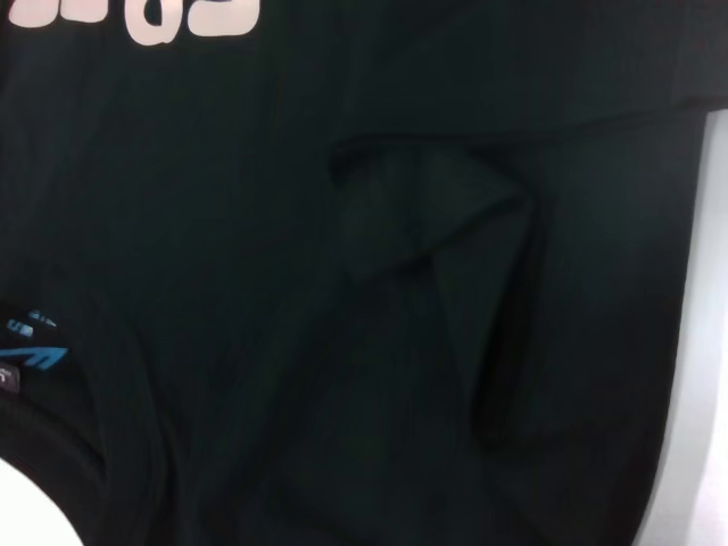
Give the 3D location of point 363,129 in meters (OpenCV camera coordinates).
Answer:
(-0.003, -0.050, 0.237)

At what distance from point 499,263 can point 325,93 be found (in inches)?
3.54

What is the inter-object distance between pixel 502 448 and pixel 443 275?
0.055 meters

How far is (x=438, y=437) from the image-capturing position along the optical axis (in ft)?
0.702

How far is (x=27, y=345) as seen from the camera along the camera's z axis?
300 millimetres

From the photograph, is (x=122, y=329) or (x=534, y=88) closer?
(x=534, y=88)

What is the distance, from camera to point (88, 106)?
0.990 ft

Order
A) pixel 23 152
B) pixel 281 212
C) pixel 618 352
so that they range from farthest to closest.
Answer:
1. pixel 23 152
2. pixel 281 212
3. pixel 618 352

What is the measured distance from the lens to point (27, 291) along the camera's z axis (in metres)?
0.304

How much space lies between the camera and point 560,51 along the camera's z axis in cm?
20.8

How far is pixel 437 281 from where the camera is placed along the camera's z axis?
0.219 metres

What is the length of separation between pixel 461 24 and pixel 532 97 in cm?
3.6

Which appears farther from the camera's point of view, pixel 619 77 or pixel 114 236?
pixel 114 236

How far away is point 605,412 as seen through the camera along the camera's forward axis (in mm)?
195

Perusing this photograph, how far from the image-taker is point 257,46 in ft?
0.860

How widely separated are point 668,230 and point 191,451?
178 mm

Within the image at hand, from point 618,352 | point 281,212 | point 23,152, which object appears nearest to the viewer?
point 618,352

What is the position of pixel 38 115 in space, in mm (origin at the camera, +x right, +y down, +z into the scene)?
(-151, -72, 316)

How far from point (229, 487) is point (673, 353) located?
0.505 ft

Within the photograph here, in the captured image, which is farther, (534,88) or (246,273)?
(246,273)

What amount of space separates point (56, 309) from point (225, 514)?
119 mm

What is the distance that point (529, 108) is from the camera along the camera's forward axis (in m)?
0.210

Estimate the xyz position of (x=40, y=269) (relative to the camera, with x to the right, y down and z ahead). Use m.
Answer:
(-0.144, -0.002, 0.303)
